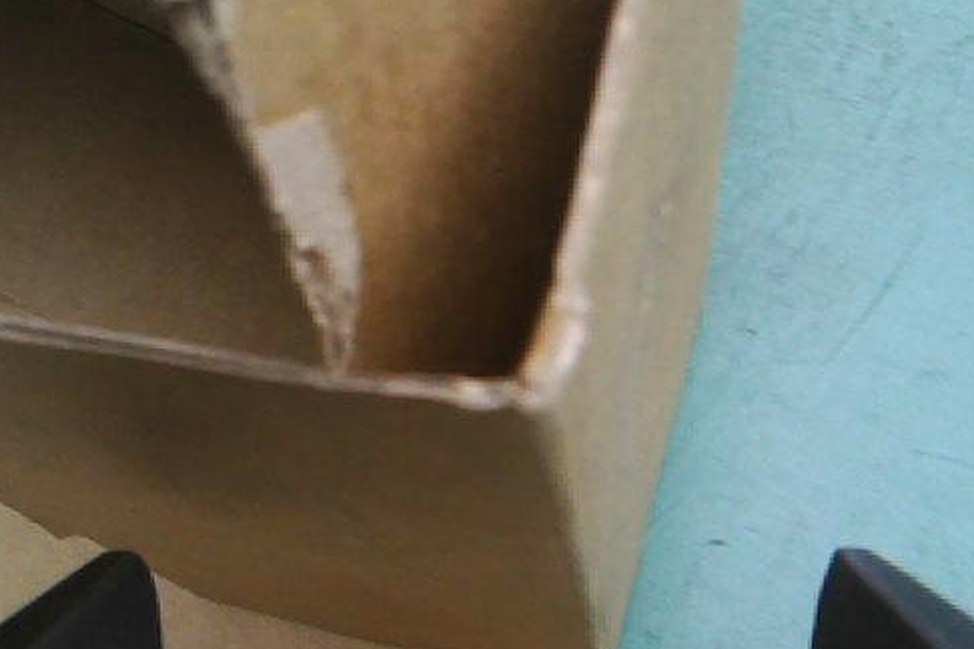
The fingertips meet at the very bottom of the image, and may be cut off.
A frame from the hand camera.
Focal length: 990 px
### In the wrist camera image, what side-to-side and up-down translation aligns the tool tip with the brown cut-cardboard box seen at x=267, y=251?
5.8 centimetres left; 0.4 centimetres up

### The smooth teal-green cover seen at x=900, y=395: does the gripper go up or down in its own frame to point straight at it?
down

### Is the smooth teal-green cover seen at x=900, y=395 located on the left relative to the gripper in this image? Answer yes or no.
no

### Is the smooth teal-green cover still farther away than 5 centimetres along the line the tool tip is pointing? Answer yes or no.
yes

